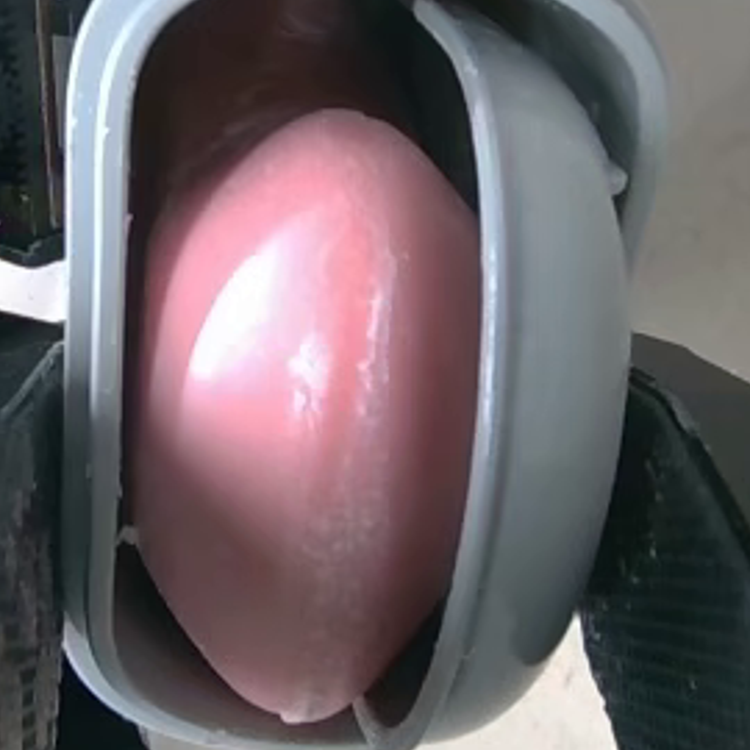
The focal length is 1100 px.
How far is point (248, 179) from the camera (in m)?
0.068
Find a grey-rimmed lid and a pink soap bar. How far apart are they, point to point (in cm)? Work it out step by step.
Grey-rimmed lid: pixel (543, 176), depth ≈ 6.4 cm
Pink soap bar: pixel (293, 395), depth ≈ 7.1 cm
Difference across the image ≈ 2.0 cm
Depth difference = 7.1 − 6.4 = 0.7 cm
Total distance = √(difference across the image² + depth difference²) = √(2.0² + 0.7²) = 2.1 cm
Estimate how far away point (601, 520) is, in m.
0.068
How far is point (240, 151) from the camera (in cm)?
7.0
